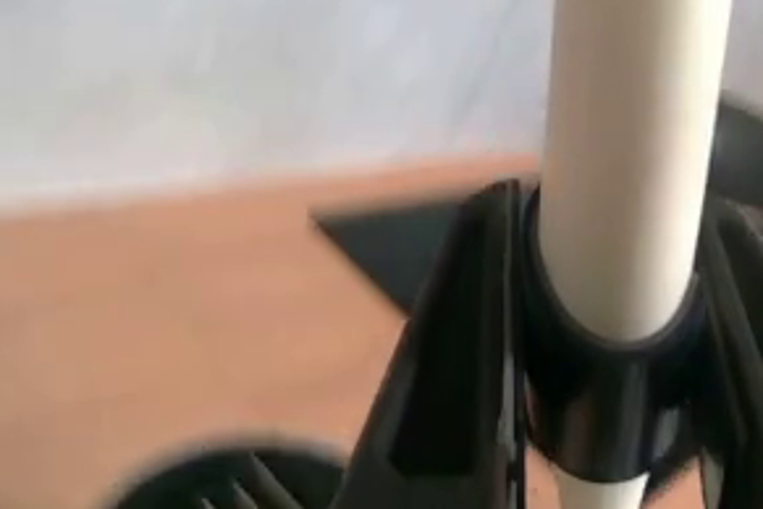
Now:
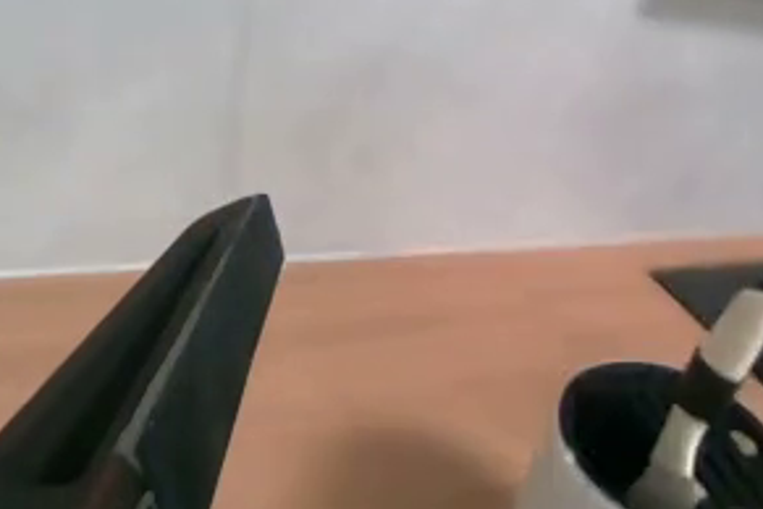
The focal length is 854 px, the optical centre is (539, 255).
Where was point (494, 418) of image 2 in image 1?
[85, 476]
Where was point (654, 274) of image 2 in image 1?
[319, 221]
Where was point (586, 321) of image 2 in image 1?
[224, 297]
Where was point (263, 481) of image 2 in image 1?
out of view
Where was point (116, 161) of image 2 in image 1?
out of view
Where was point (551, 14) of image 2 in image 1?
out of view
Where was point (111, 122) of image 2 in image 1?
out of view
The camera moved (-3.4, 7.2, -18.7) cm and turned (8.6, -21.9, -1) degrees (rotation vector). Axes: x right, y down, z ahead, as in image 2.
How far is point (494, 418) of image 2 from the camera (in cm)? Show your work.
Match in image 1: (85, 476)
Lens distortion: too large to triangulate
Estimated depth ≈ 74.5 cm
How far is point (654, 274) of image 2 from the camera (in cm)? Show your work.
Match in image 1: (319, 221)
Lens distortion: small
Corrected for the turn = (319, 221) rotated by (-8.6, 21.9, 1) degrees = (651, 350)
Disparity in y = 350 − 274 = 76 px
Pixels from centre = 350 − 255 = 95 px
Depth = (focal length × move down − pixels from centre × move ahead) ÷ disparity = (854 × 7.2 − 95 × (-18.7)) ÷ 76 = (6148.8 − (-1776.5)) ÷ 76 = 7925.3 ÷ 76 = 104.3 cm
